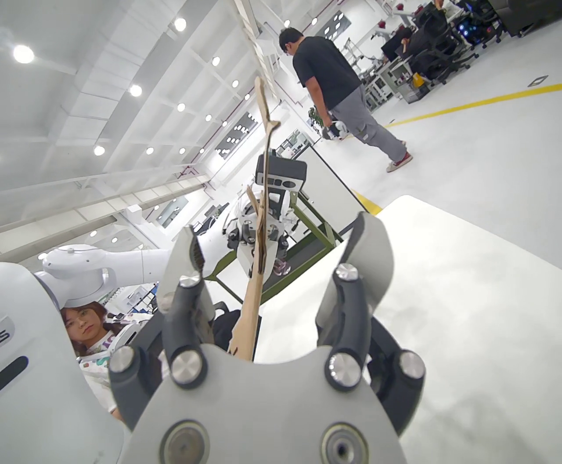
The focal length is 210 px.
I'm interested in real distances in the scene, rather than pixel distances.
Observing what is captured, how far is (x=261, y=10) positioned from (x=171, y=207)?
545.5 centimetres

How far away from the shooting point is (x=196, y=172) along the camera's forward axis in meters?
6.625

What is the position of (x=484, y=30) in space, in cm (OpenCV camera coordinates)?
(270.4, -244.7, 234.1)

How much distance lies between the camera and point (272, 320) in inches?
24.91

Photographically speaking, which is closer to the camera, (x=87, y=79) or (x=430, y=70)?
(x=430, y=70)

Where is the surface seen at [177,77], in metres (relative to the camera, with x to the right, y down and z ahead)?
(-2.231, -3.161, 4.542)

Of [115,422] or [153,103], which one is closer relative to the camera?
[115,422]

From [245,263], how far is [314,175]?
146.5 cm

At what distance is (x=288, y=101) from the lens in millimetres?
5925

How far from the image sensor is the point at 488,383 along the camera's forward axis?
19.7cm

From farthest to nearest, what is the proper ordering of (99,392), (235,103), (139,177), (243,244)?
(235,103) → (139,177) → (99,392) → (243,244)

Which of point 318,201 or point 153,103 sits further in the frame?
point 153,103

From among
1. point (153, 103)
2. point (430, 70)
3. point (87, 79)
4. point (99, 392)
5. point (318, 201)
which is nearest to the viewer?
point (99, 392)

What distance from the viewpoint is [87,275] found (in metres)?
0.458

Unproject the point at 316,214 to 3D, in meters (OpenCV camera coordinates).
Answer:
(0.214, -0.027, 1.134)

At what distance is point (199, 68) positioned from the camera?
15.792 feet

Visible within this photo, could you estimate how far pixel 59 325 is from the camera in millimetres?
345

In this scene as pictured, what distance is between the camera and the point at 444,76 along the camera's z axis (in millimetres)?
2409

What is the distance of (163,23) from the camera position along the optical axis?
352.4cm

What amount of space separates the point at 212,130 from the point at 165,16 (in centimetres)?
341.9

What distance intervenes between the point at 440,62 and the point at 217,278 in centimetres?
342.1

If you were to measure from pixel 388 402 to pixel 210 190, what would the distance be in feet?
20.417

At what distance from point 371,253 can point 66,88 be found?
5297 mm
